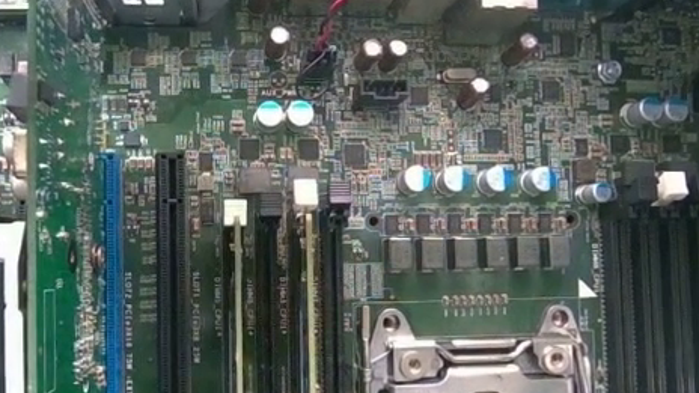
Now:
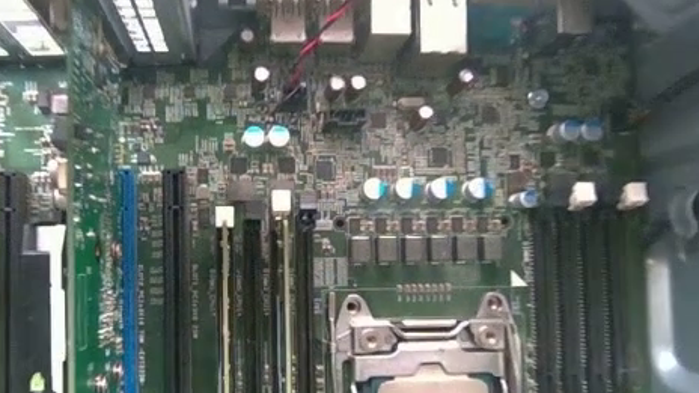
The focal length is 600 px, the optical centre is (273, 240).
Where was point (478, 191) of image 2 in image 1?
[542, 182]
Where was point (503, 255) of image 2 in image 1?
[570, 260]
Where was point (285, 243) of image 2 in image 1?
[308, 245]
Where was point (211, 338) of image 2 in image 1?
[216, 362]
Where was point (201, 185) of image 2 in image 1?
[203, 174]
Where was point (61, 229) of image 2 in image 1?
[19, 227]
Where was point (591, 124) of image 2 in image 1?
[674, 102]
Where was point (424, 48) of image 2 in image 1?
[485, 2]
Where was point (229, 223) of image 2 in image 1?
[242, 220]
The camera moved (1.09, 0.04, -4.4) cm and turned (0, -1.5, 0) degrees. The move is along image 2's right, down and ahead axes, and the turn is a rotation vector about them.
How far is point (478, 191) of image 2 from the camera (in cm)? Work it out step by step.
In image 1: (542, 182)
Lens distortion: small
With the camera's turn undone = (542, 182) rotated by (0, 1.5, 0) degrees = (561, 181)
Parallax in x = 561 - 478 = 83 px
Pixels from centre = 561 - 273 = 288 px
Depth = (focal length × move right - pixels from centre × move ahead) / parallax = (600 × 1.09 - 288 × (-4.4)) / 83 = (654 - (-1267.2)) / 83 = 1921.2 / 83 = 23.1 cm
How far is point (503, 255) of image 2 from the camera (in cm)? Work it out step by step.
In image 1: (570, 260)
Lens distortion: small
With the camera's turn undone = (570, 260) rotated by (0, 1.5, 0) degrees = (590, 260)
Parallax in x = 590 - 503 = 87 px
Pixels from centre = 590 - 273 = 317 px
Depth = (focal length × move right - pixels from centre × move ahead) / parallax = (600 × 1.09 - 317 × (-4.4)) / 87 = (654 - (-1394.8)) / 87 = 2048.8 / 87 = 23.5 cm
